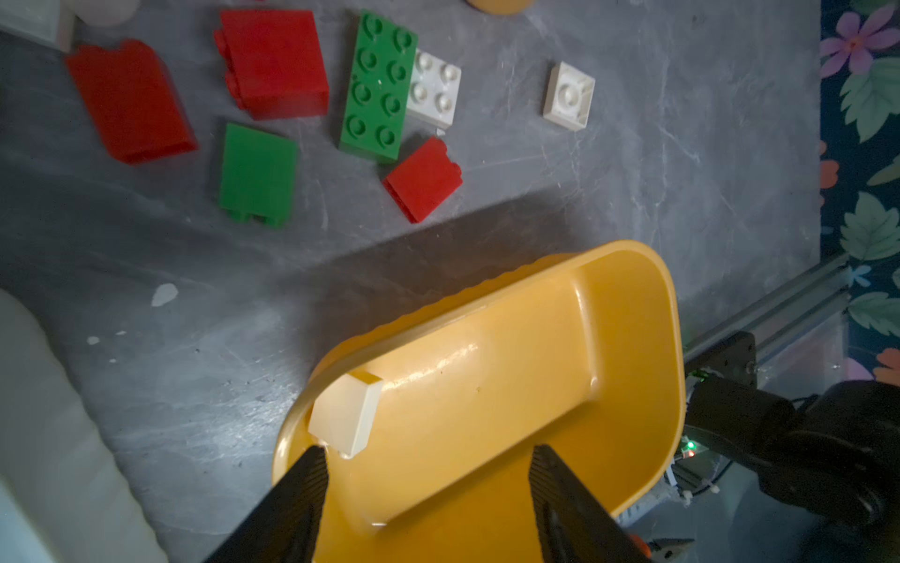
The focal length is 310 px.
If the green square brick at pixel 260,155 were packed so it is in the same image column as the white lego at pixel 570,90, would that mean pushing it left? No.
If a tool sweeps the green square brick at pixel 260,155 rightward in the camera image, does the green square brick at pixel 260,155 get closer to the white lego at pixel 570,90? Yes.
